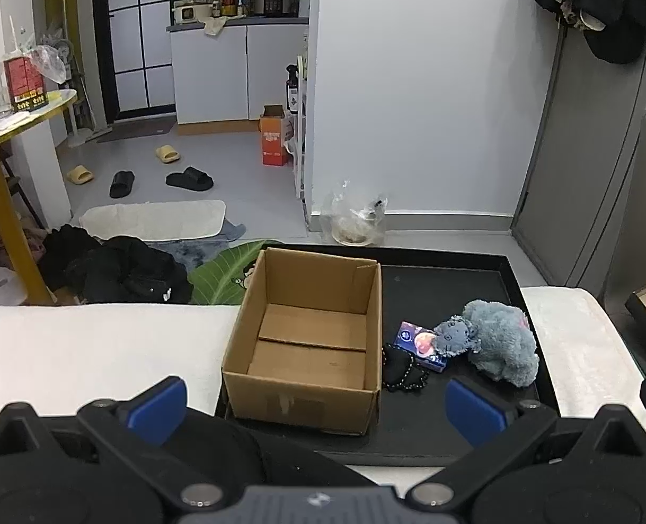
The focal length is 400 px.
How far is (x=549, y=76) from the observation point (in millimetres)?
1218

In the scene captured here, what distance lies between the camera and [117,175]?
1.750m

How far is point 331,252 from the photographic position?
0.627 m

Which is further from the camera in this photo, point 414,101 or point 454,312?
point 414,101

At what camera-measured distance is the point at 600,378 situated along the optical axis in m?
0.446

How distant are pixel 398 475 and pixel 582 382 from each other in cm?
29.8

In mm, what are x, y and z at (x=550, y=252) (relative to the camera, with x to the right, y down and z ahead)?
(898, -49, 1375)

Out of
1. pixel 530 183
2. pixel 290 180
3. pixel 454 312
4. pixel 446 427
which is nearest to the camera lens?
pixel 446 427

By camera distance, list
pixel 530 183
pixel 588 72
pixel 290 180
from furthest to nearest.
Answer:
pixel 290 180 > pixel 530 183 > pixel 588 72

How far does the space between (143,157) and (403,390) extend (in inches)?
84.82

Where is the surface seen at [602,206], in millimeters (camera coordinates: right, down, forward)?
(928, -199, 1060)

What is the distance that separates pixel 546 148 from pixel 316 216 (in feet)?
3.181

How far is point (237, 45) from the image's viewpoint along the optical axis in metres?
2.092

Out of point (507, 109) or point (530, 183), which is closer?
point (507, 109)

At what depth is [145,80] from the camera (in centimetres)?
256.0

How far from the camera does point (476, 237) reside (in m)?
1.595

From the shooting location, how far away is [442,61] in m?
1.193

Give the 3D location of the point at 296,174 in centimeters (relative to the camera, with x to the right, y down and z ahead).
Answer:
(-12.0, -40.1, 178.0)

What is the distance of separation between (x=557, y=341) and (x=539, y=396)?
0.102 meters

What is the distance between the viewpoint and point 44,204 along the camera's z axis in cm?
131.7

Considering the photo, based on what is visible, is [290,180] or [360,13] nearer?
[360,13]

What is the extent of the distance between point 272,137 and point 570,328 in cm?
171.5

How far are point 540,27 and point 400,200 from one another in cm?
90.8
